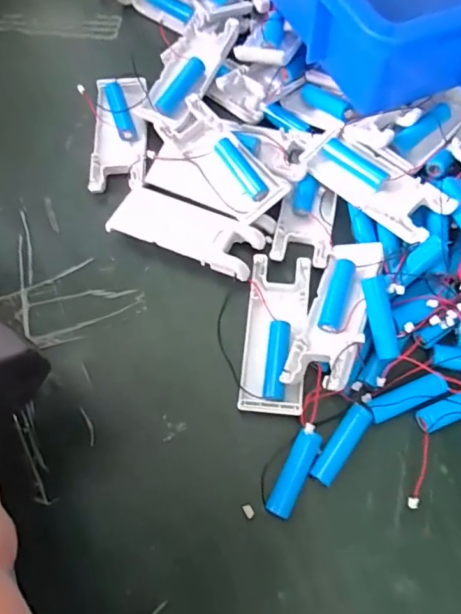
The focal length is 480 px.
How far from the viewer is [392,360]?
0.941 ft

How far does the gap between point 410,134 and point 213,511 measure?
28.2 cm

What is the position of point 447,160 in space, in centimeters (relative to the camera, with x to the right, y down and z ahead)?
(15.3, -10.2, 32.8)

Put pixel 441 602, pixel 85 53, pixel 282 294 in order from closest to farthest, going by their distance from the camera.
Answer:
pixel 441 602 → pixel 282 294 → pixel 85 53

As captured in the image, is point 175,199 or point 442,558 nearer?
point 442,558

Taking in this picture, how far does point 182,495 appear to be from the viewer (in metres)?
0.29

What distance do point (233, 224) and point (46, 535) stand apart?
220mm

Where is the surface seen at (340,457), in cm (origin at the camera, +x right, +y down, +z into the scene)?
(6.6, 8.8, 28.0)

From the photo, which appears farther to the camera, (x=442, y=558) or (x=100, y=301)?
(x=100, y=301)

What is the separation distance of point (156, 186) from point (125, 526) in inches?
8.93

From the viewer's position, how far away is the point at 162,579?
27.4 cm

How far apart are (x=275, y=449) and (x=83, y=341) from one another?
0.14 m

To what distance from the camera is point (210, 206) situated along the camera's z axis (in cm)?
34.3

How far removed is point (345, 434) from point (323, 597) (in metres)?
0.09

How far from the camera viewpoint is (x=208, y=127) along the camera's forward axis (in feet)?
1.16

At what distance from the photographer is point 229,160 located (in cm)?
34.1

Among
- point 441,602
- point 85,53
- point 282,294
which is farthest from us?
point 85,53

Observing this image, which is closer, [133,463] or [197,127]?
[133,463]

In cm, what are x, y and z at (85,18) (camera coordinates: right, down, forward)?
(-12.7, -25.8, 44.1)

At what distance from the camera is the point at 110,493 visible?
0.967ft

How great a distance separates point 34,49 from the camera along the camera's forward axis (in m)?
0.43

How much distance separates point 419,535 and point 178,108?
1.083 ft

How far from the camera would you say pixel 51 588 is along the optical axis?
10.53 inches
